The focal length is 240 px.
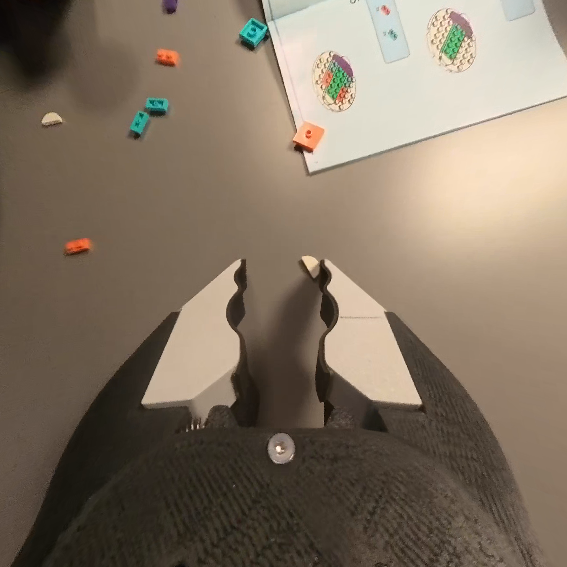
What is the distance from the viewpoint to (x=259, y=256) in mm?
162

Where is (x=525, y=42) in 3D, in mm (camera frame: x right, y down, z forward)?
(156, -155, 153)

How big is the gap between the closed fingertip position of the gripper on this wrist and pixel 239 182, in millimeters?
69

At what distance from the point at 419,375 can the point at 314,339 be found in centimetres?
8.5

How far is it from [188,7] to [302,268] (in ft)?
0.775

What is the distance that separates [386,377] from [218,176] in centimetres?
16.7

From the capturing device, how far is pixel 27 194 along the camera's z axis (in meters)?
0.192

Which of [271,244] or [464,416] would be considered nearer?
[464,416]

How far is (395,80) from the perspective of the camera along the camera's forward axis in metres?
0.162

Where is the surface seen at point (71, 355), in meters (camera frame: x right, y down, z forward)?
(-0.152, 0.052, 0.171)

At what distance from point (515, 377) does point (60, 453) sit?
292mm

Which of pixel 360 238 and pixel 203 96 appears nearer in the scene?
pixel 360 238

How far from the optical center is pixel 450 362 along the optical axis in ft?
0.457

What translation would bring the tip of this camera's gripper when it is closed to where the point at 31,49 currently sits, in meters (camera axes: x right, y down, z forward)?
(-0.223, -0.194, 0.057)

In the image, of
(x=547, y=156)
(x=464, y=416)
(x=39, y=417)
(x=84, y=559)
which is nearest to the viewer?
(x=84, y=559)

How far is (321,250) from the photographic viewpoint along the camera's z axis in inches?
6.19

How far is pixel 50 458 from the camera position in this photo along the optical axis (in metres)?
0.163

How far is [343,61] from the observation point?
0.550 feet

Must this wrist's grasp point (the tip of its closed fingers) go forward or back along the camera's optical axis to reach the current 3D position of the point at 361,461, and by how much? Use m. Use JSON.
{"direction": "back", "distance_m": 0.105}

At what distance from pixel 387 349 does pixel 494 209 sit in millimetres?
135

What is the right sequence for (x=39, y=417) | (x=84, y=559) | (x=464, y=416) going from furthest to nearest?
(x=39, y=417)
(x=464, y=416)
(x=84, y=559)

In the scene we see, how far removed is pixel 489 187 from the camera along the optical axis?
0.148 m

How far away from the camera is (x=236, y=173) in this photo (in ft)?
0.563

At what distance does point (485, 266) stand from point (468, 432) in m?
0.125

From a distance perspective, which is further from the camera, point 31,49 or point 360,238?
point 31,49

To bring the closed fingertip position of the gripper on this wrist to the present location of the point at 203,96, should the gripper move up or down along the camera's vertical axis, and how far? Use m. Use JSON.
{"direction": "up", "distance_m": 0.130}

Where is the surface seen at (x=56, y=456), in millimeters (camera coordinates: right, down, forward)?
(-155, 118, 163)
